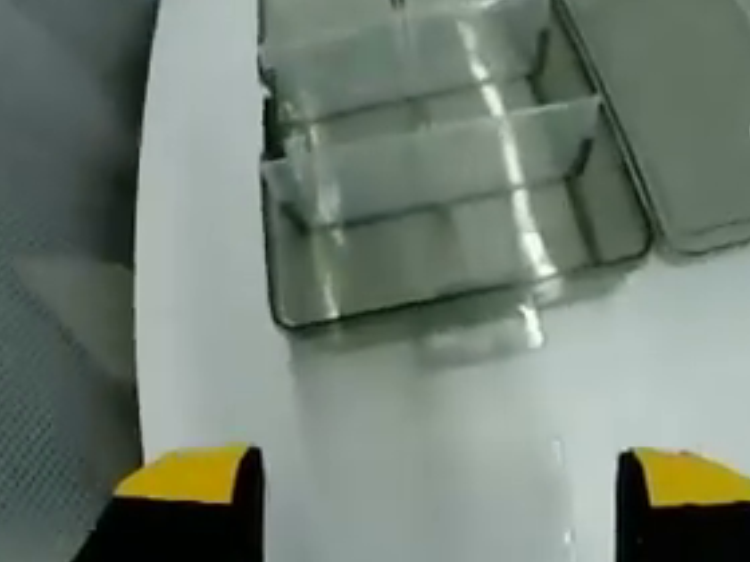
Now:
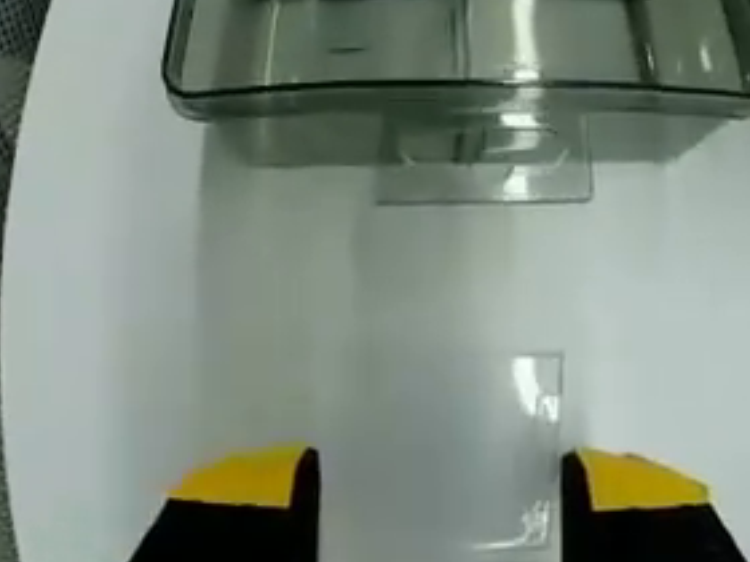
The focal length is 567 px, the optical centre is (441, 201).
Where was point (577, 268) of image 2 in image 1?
[562, 382]
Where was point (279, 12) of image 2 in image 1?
[320, 239]
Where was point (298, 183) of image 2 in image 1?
[361, 362]
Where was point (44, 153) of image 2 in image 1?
[161, 364]
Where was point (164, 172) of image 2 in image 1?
[263, 368]
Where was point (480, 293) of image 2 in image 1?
[499, 412]
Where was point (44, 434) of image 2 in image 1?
out of view
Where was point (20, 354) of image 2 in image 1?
hidden
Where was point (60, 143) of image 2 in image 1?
[173, 355]
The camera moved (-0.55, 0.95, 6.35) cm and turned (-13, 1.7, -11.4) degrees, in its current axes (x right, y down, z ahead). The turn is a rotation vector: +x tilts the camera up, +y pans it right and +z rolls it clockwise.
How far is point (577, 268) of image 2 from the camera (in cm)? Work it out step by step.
Same point in image 1: (562, 382)
Lens distortion: too large to triangulate
Depth by eye ≈ 13.1 cm
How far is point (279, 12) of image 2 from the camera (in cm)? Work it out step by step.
Same point in image 1: (320, 239)
Lens distortion: too large to triangulate
Depth by eye ≈ 14.5 cm
